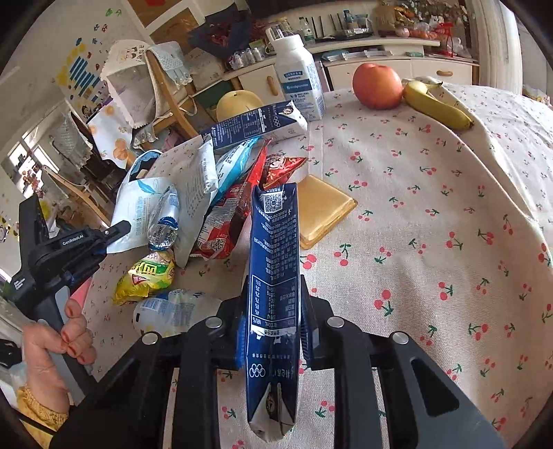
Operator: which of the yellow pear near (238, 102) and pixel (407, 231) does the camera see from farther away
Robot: yellow pear near (238, 102)
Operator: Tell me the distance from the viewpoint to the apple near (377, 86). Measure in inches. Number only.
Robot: 8.8
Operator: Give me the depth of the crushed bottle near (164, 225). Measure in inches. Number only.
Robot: 7.4
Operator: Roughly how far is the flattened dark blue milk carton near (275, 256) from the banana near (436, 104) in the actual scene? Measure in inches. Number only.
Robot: 10.8
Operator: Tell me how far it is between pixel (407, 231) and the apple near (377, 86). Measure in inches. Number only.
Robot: 8.6
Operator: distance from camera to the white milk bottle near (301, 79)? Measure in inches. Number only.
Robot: 9.3
